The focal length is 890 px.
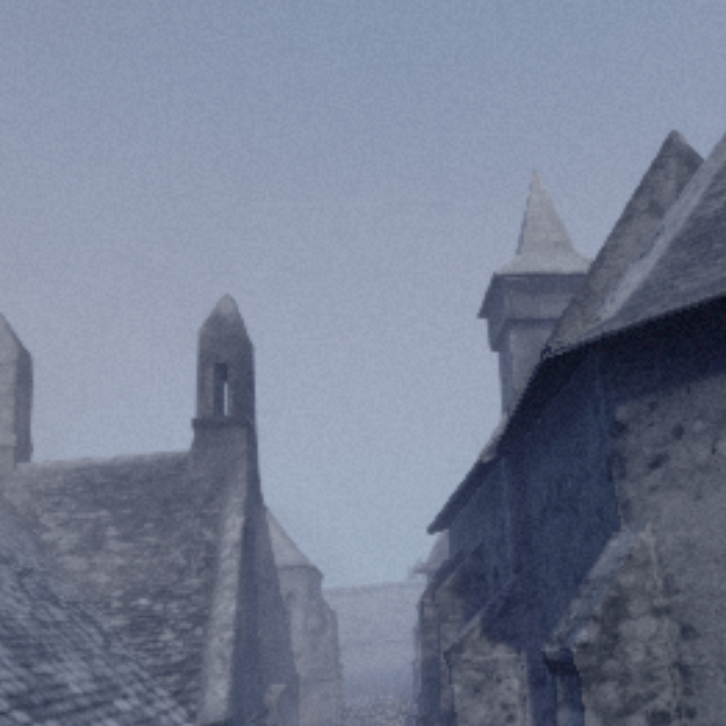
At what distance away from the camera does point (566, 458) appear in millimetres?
12133

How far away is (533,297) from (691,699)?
72.2 feet

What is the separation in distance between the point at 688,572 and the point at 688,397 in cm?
182

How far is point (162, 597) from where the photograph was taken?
18.9 m

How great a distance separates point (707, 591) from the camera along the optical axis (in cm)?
865

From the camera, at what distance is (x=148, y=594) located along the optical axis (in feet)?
62.4

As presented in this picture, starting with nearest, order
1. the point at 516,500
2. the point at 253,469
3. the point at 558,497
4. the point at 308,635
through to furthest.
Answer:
the point at 558,497
the point at 516,500
the point at 253,469
the point at 308,635

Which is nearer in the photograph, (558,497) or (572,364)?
(572,364)

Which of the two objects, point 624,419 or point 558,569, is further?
point 558,569

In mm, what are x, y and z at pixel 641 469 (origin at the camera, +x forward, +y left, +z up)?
(9460, -3123, -1177)

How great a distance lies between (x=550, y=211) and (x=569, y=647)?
25501mm

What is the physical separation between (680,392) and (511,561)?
23.2 ft

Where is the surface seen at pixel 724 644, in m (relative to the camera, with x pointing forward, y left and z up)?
(8.44, -3.63, -2.80)

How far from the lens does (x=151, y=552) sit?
66.2ft

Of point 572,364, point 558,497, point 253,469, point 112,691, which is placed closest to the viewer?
point 572,364

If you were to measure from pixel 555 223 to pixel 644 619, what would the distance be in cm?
2469

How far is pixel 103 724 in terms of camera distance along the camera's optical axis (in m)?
12.4

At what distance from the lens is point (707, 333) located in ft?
29.5

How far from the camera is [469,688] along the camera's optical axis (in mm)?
14828

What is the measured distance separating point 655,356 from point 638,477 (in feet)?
4.48

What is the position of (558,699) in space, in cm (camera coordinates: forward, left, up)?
(888, -203, -339)

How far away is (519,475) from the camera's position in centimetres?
1570

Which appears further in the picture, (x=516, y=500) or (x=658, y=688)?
(x=516, y=500)
